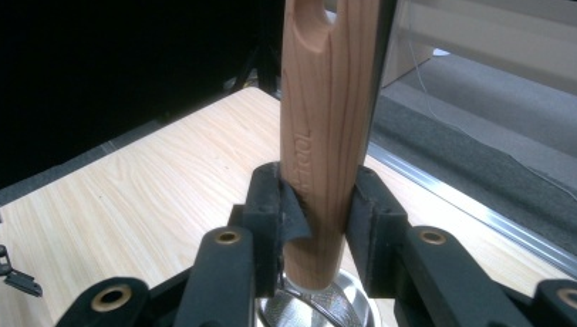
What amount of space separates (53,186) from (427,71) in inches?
85.77

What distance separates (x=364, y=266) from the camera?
3.15 inches

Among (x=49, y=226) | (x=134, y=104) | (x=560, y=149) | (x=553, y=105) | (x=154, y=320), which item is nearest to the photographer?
(x=154, y=320)

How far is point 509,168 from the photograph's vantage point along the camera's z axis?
149.4 cm

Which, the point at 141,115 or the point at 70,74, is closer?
the point at 70,74

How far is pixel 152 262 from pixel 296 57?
427mm

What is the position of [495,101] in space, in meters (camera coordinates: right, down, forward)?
(1.248, -0.373, 1.880)

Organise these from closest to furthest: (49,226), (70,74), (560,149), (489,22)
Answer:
(49,226)
(70,74)
(489,22)
(560,149)

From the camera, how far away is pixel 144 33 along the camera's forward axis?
2.855ft

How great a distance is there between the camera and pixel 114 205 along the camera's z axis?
487 millimetres

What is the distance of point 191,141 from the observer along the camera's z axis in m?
0.592

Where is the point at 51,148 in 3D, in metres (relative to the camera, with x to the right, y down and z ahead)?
(-0.626, -0.039, 0.799)

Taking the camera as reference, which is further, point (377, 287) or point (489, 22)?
point (489, 22)

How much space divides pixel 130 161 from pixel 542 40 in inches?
63.60

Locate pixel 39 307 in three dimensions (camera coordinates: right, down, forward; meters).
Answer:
(-0.313, 0.181, 0.378)

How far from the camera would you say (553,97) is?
1.896 m

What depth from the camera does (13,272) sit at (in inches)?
12.75

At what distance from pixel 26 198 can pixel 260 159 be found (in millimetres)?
392

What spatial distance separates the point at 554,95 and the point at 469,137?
76.4 cm

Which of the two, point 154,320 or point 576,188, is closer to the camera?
point 154,320

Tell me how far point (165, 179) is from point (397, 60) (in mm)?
1743

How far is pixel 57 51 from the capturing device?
28.29 inches

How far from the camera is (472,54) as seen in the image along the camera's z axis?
152.2 cm
